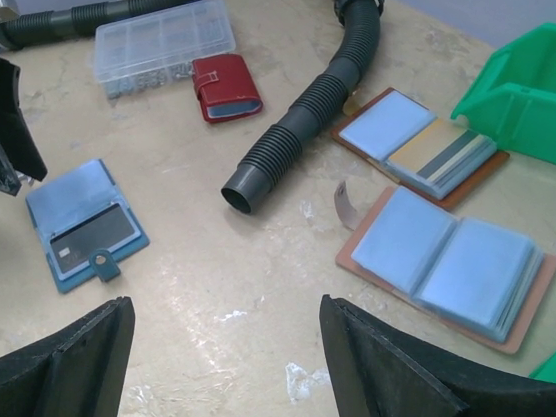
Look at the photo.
Input: Determine whether the spot at pixel <209, 199> is positioned at a distance of less than 30 cm from the camera. Return JSON.
Output: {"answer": false}
Input: Of the two, the spot at pixel <236, 28> and the spot at pixel <22, 319>, which one is farther back? Return JSON.
Output: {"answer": "spot at pixel <236, 28>"}
Input: Using depth, how far is the spot at pixel <395, 392> from the spot at pixel <22, 319>? (Unit: centimeters) Return JSON.
Output: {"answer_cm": 43.3}
Input: depth of the spot at pixel <544, 52>
(Unit: centimeters) Return JSON.
Output: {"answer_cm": 49.6}
Input: What's the range from the camera to the spot at pixel <235, 20>? (Unit: centimeters) Return JSON.
Output: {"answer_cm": 70.2}
Input: Work out how far the spot at pixel <209, 199> is from the spot at pixel <236, 28>. (Unit: centimeters) Return JSON.
Output: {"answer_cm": 34.6}
Input: Taking 24 cm as the threshold, is the spot at pixel <79, 178> beyond it from the camera? Return JSON.
Output: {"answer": true}
Input: depth from camera for the spot at pixel <395, 392>
(Unit: centimeters) Return JSON.
Output: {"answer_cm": 8.5}
